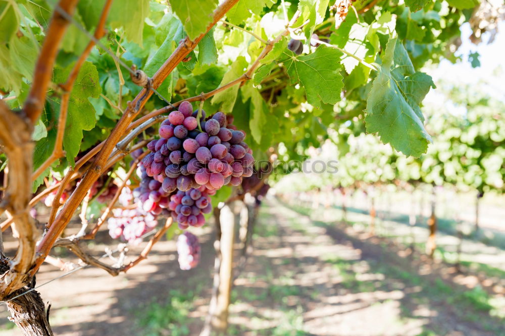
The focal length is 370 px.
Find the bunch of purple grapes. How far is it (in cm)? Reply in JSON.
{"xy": [198, 152], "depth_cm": 52.8}
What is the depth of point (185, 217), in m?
0.737
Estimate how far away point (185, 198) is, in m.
0.722
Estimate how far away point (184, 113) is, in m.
0.555
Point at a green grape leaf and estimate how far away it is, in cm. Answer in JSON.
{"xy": [399, 102], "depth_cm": 59.2}
